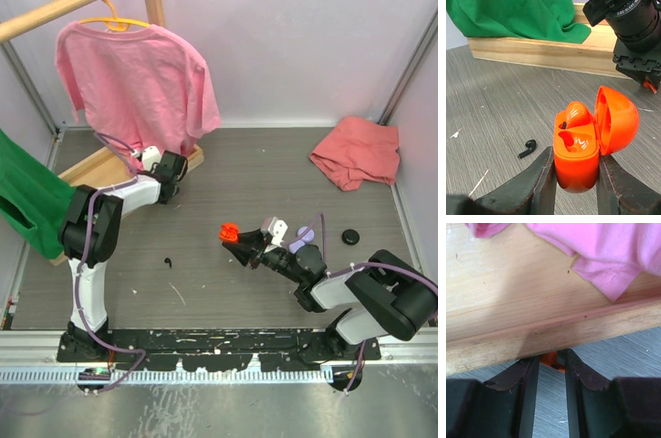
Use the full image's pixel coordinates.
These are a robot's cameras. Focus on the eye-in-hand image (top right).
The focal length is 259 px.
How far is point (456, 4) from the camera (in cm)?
46.5
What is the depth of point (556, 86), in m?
0.47
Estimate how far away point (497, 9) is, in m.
0.53
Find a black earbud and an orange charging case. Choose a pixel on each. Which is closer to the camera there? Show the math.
Black earbud: pixel (529, 151), depth ≈ 34.6 cm
Orange charging case: pixel (577, 158), depth ≈ 10.8 cm
Depths: 10.8 < 34.6
Closer to the camera: orange charging case
